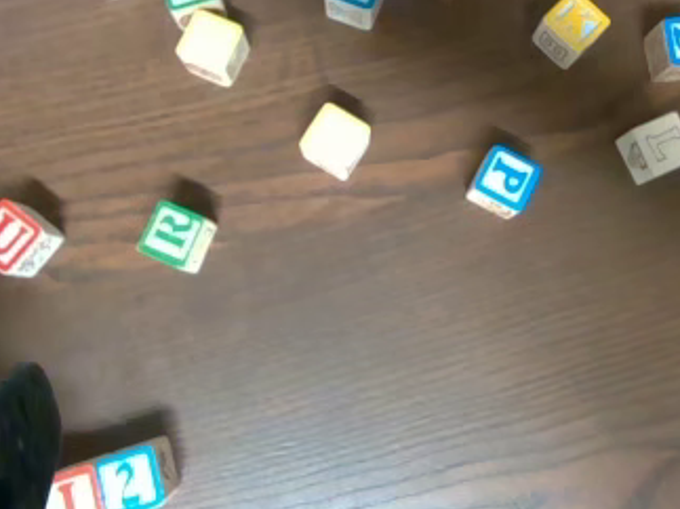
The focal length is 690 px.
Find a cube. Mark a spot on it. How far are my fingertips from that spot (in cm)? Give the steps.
Where the fingertips would meet: pixel (387, 415), depth ≈ 9.5 cm
Cube: pixel (655, 146), depth ≈ 39.0 cm
Forward = object depth − fingertip depth = 39.0 − 9.5 = 29.5 cm
Right of the fingertips ≈ 15.3 cm
Down from the fingertips ≈ -4.5 cm
Total distance = √(forward² + right² + down²) = √(29.5² + 15.3² + (-4.5)²) = 33.5 cm
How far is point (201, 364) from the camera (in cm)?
38.2
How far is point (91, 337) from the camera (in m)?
0.38
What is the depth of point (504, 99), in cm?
42.5
